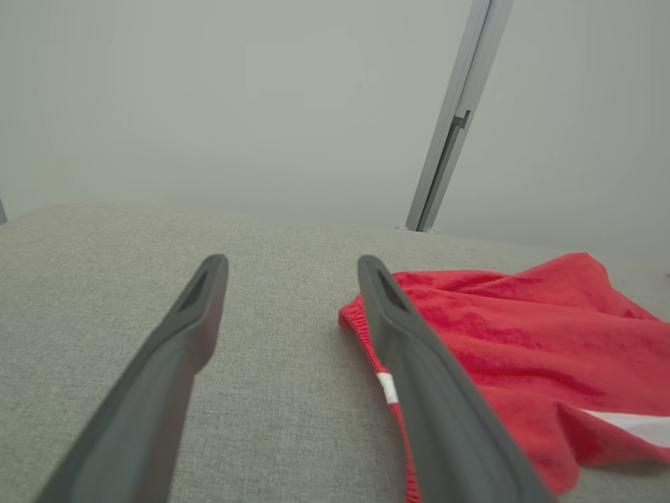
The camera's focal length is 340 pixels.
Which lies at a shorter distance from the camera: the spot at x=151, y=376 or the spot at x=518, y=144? the spot at x=151, y=376
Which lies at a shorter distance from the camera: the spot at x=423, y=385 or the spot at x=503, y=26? the spot at x=423, y=385
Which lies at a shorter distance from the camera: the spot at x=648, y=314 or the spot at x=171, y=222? the spot at x=648, y=314
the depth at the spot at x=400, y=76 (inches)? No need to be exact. 25 in
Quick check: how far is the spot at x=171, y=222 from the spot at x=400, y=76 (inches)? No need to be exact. 20 in
